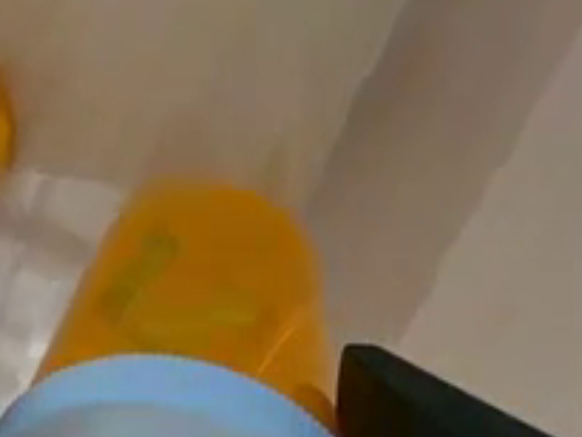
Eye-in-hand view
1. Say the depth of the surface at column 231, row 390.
Around 0.093m
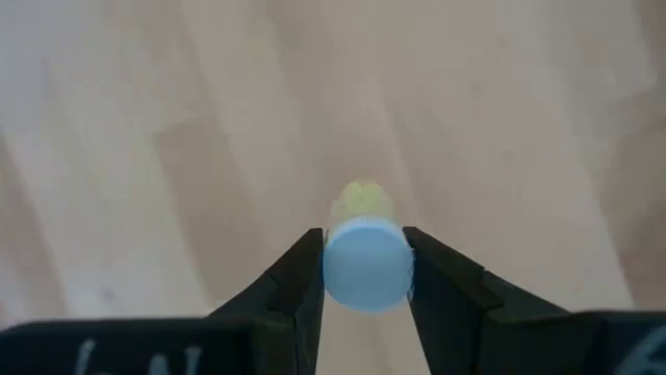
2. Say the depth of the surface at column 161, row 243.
Around 0.213m
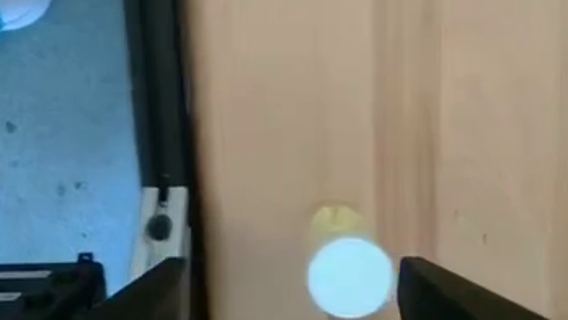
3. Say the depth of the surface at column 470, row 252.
Around 0.224m
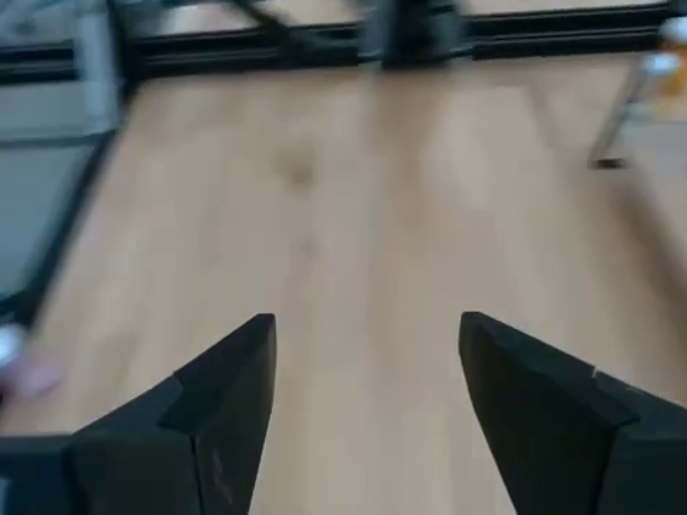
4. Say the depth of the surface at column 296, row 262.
Around 0.410m
